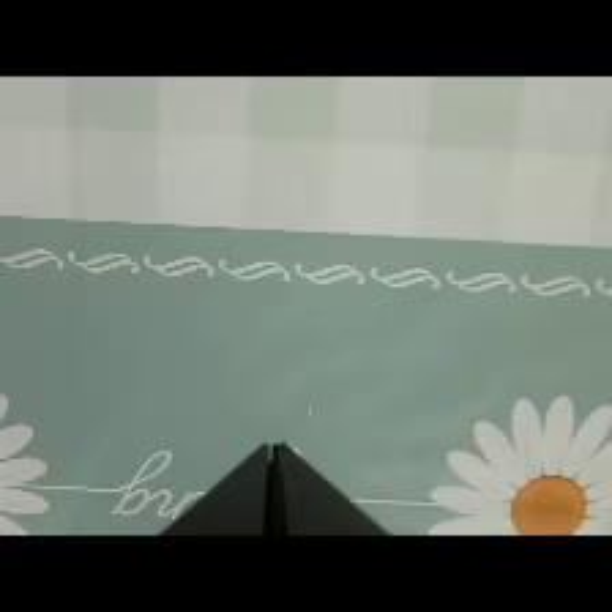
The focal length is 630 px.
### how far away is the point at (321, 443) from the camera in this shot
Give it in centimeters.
32.7 centimeters

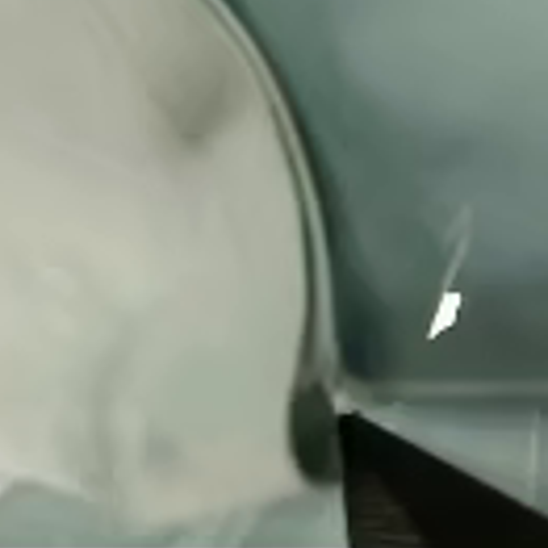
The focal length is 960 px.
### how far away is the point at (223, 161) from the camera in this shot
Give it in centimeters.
16.2 centimeters

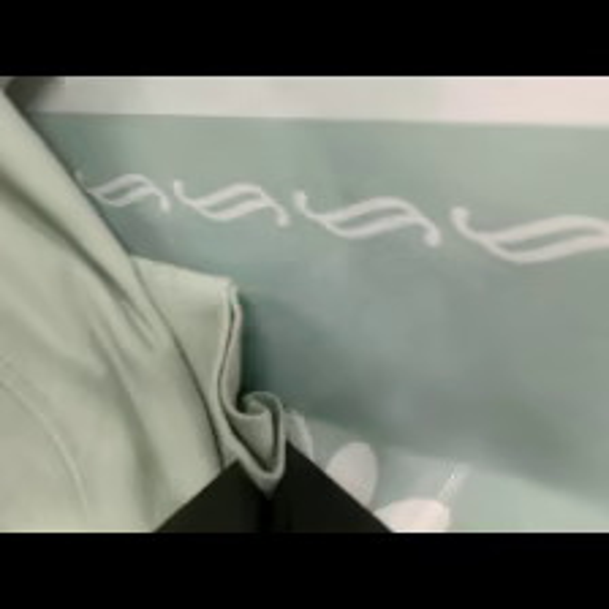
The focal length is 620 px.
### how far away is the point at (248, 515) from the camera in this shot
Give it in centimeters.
14.4 centimeters

